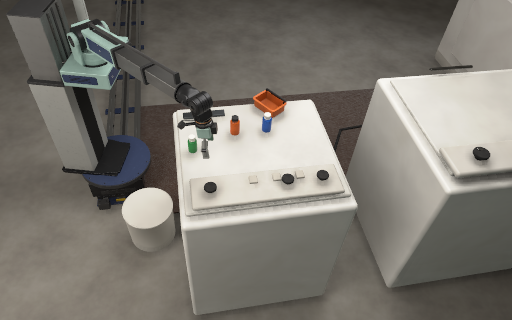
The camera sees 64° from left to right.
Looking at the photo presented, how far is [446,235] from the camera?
6.545ft

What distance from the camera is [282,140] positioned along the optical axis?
1.907 metres

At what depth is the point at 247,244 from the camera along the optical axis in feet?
5.754

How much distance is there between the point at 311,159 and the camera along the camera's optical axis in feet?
6.020

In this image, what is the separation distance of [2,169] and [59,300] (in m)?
1.129

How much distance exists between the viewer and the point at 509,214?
1.953 m

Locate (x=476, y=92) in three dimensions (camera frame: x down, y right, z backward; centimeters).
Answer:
(-35.3, 115.2, -215.5)

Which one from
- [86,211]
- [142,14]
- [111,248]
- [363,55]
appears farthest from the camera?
[142,14]

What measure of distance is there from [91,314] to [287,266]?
1.090m

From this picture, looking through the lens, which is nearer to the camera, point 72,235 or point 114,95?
point 72,235

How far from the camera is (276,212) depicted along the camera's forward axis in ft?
5.440

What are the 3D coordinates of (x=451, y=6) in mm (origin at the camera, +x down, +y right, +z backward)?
(-1783, 2271, -4792)

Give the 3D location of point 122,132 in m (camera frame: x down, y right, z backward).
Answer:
(-0.205, -0.996, -3.077)

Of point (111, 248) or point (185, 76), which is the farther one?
point (185, 76)

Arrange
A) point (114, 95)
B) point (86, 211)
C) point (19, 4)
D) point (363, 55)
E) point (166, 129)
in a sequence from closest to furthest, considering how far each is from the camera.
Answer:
point (19, 4), point (86, 211), point (166, 129), point (114, 95), point (363, 55)

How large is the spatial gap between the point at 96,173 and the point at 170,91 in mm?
1190

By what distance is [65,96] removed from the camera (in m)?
2.091

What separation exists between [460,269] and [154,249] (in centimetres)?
177.0

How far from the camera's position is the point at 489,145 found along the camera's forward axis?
1.843 meters

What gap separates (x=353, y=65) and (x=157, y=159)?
2.072 metres

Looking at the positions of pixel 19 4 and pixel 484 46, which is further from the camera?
pixel 484 46

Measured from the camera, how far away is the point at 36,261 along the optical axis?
237.5 cm

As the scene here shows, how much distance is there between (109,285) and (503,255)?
2212mm
